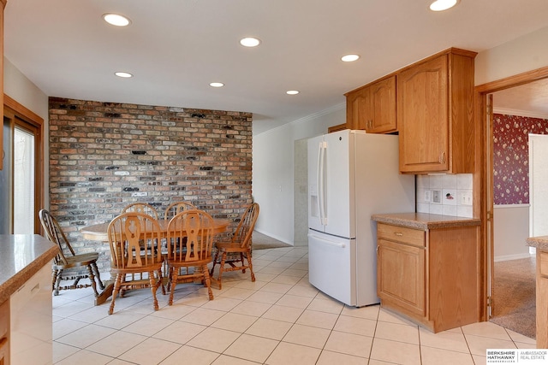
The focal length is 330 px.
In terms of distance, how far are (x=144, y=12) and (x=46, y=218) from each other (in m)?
2.30

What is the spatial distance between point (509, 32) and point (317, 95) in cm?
203

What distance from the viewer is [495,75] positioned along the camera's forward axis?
103 inches

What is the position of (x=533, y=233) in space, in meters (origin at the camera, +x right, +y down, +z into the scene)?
(4.27, 0.85, 5.37)

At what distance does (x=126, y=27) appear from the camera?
2.22 m

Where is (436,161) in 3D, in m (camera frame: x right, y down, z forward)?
(1.37, -0.17, 2.75)

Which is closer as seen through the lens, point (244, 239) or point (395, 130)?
point (395, 130)

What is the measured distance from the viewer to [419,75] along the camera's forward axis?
2889mm

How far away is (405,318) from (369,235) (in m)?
0.77

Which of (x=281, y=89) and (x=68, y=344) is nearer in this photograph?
(x=68, y=344)

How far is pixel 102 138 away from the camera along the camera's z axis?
438 cm

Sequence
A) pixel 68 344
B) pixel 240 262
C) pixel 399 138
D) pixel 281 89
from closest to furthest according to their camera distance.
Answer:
1. pixel 68 344
2. pixel 399 138
3. pixel 281 89
4. pixel 240 262

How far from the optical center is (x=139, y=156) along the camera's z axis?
4527mm

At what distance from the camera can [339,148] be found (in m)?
3.14

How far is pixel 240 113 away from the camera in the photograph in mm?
5055

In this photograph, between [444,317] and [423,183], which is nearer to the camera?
[444,317]

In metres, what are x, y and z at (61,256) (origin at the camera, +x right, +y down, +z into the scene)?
(-2.05, 0.71, 3.14)

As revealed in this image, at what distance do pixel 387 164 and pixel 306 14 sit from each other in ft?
5.54

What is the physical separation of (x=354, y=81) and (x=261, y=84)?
998 mm

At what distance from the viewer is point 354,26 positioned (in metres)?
2.21

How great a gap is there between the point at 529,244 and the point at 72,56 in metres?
3.60

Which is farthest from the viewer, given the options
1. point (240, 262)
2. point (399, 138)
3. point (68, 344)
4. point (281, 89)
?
point (240, 262)

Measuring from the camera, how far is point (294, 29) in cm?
225
